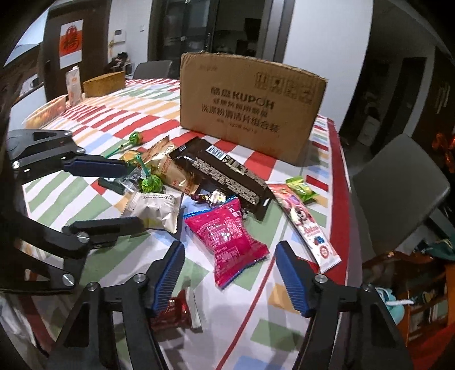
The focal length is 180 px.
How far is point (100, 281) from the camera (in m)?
0.12
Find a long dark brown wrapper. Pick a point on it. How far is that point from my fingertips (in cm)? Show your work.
Where the fingertips would meet: at (231, 244), depth ≈ 12.9 cm
Long dark brown wrapper: at (225, 173), depth ≈ 19.5 cm
Forward = object depth - fingertip depth = 19.5 - 12.9 = 6.6 cm
Right of the fingertips ≈ -0.7 cm
Down from the fingertips ≈ -6.2 cm
Total distance = √(forward² + right² + down²) = √(6.6² + (-0.7)² + (-6.2)²) = 9.1 cm
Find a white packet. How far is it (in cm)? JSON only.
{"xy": [153, 207], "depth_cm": 15.1}
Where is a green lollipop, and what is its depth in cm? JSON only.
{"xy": [132, 139], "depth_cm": 25.3}
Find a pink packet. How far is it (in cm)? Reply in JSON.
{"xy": [230, 239], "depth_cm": 14.0}
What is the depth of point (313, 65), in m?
0.93
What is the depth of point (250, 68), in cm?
19.4
